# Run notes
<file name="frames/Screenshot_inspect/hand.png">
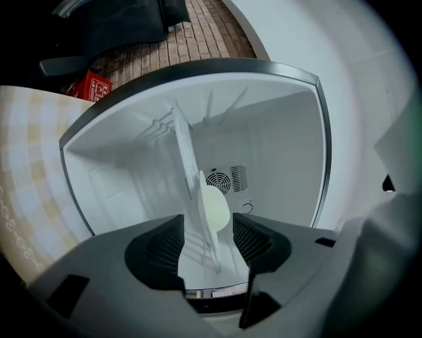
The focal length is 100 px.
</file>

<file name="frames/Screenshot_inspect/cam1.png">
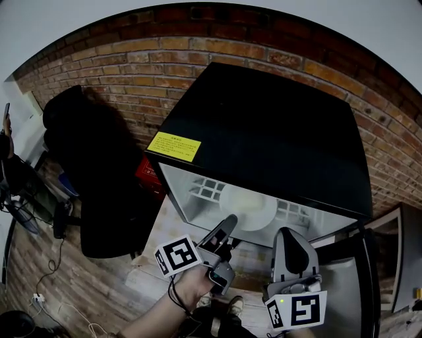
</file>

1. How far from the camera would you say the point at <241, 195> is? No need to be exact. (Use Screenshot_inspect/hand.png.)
32cm
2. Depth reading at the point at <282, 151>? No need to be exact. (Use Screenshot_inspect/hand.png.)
19cm
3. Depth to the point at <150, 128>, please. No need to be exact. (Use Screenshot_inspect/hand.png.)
15cm
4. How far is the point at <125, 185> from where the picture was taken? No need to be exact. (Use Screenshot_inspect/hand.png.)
23cm
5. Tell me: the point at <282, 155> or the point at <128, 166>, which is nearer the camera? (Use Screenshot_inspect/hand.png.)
The point at <282, 155>
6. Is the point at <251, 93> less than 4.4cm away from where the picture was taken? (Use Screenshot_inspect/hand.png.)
No
